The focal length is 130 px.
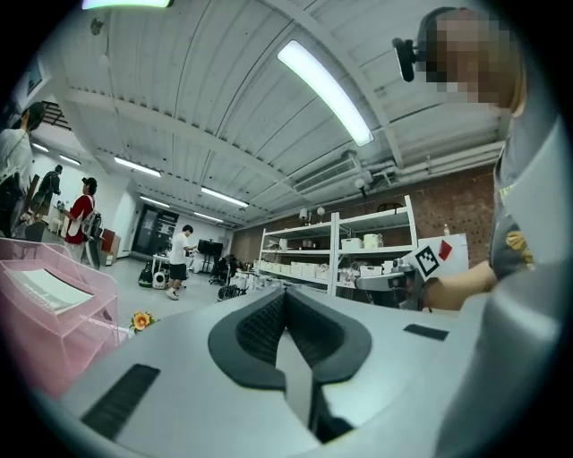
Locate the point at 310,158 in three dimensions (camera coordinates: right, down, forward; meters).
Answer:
(0.425, -1.103, 2.100)

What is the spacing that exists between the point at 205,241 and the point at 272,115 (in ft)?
18.233

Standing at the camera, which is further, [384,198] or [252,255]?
[252,255]

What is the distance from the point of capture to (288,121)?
1.491 m

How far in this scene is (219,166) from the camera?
2535mm

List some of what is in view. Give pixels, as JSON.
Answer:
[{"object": "organizer", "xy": [55, 332]}, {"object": "notebook", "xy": [43, 291]}]

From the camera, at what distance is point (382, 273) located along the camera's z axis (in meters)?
1.231

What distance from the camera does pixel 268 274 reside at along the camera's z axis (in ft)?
9.784

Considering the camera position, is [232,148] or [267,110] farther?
[232,148]

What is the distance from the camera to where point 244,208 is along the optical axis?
3.701 m

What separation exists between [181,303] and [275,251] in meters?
2.236

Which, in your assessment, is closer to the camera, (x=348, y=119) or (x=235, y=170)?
(x=348, y=119)

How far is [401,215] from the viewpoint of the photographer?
1.284 metres

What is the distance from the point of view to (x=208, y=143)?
171.9 centimetres

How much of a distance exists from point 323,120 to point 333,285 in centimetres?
210.9

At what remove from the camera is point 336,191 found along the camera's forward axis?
2384 mm

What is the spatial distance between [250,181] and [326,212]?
72.84 inches

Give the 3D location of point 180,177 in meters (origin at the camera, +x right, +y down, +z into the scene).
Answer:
(-2.774, -1.262, 2.971)
